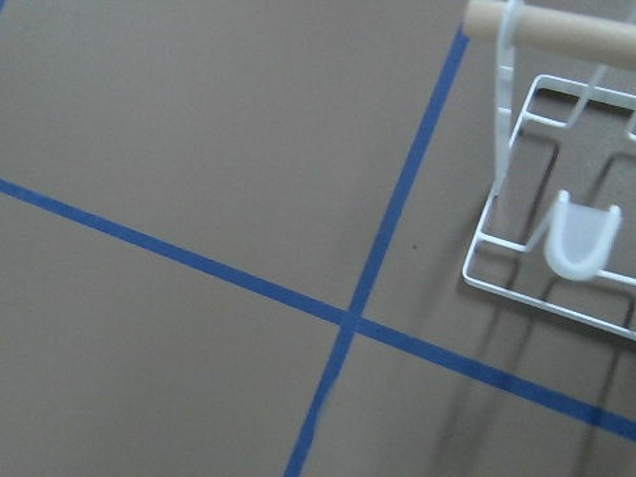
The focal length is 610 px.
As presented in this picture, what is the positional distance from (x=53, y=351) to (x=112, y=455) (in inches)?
3.48

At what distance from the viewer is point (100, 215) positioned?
44.5 centimetres

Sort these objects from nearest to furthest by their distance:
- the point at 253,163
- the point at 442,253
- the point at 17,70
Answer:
the point at 442,253
the point at 253,163
the point at 17,70

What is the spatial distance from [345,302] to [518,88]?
170mm

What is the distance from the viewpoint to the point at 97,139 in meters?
0.463

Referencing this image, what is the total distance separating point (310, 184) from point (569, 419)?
0.210 m

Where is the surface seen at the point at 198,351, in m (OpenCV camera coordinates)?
(-0.079, 0.075, 0.397)

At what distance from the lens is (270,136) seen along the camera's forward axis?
42.2 cm

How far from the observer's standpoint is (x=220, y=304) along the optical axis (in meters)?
0.401

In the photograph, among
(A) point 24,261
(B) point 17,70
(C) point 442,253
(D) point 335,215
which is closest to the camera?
(C) point 442,253

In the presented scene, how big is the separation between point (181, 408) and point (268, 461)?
0.224ft

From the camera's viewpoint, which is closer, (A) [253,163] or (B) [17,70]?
(A) [253,163]

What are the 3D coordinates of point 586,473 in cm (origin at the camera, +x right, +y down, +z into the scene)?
(14.2, 12.4, 31.9)

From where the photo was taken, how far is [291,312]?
0.386 metres

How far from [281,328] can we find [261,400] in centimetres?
4.7

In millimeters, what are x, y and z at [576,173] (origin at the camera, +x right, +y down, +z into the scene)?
(150, -38, 357)

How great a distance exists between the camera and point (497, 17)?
8.30 inches

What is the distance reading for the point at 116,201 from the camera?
0.445 m

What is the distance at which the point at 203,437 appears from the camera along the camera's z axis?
38.1 cm

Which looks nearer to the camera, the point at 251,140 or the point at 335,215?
the point at 335,215

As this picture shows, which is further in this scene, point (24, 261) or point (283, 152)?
point (24, 261)

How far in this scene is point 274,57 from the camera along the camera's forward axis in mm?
436

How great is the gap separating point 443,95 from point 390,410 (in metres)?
0.201
